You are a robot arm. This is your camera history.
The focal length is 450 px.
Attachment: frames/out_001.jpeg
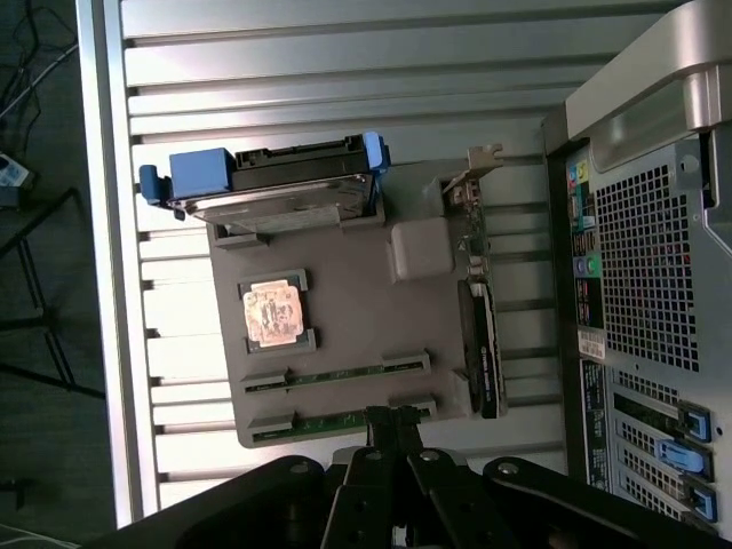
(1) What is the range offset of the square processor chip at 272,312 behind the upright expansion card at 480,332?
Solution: 58 millimeters
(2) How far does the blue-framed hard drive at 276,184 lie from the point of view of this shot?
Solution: 213 millimeters
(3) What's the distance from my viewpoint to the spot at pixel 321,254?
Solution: 359 millimeters
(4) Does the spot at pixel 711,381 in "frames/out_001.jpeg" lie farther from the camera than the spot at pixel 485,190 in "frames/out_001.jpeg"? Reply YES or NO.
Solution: NO
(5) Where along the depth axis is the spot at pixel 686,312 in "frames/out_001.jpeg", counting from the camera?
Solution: 233 millimeters
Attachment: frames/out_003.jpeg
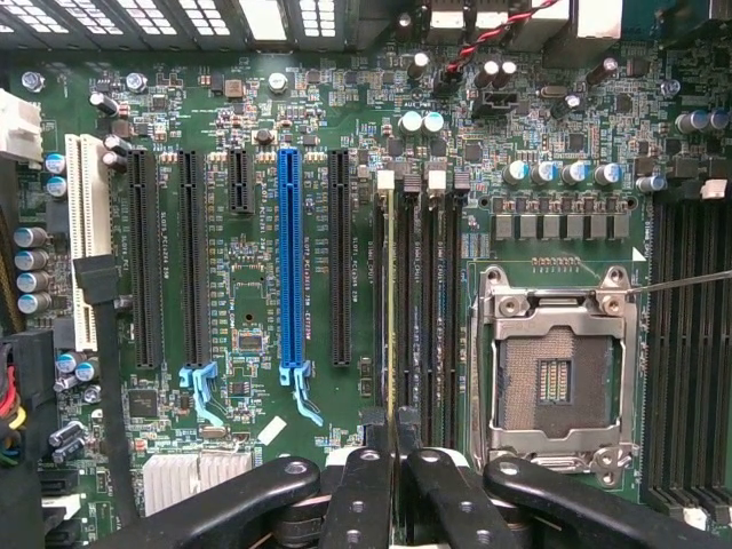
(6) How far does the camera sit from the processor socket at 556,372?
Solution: 202 millimeters
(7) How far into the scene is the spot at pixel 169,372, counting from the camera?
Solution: 197 millimeters
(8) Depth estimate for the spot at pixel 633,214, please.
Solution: 201 millimeters
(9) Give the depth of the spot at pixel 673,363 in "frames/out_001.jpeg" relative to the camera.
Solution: 251 millimeters
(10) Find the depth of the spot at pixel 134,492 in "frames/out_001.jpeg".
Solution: 368 millimeters
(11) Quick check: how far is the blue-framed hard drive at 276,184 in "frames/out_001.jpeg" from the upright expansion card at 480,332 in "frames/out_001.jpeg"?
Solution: 159 millimeters
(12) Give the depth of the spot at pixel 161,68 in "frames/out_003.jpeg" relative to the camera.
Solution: 187 millimeters
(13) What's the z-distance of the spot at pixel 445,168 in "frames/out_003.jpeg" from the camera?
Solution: 187 millimeters
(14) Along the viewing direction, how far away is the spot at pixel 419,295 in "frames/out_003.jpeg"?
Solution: 198 millimeters
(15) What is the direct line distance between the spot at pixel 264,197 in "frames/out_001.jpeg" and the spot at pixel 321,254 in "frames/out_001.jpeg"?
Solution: 145 millimeters
